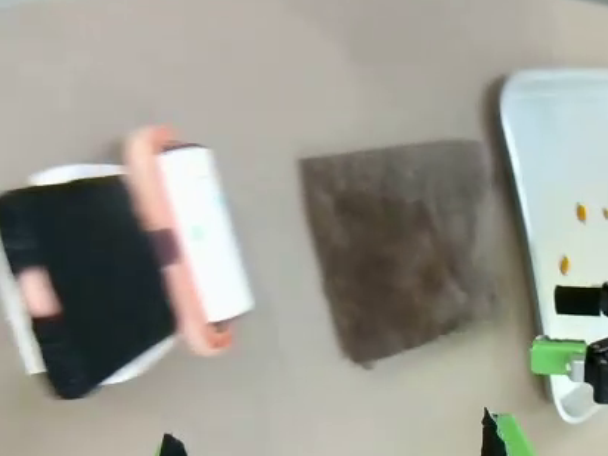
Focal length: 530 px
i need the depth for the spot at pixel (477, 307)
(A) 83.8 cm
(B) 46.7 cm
(B)
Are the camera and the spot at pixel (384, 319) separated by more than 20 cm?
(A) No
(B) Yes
(B)
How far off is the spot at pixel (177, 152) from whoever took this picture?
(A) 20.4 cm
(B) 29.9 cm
(B)
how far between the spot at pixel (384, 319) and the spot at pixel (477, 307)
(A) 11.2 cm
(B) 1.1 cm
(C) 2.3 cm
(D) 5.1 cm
(A)
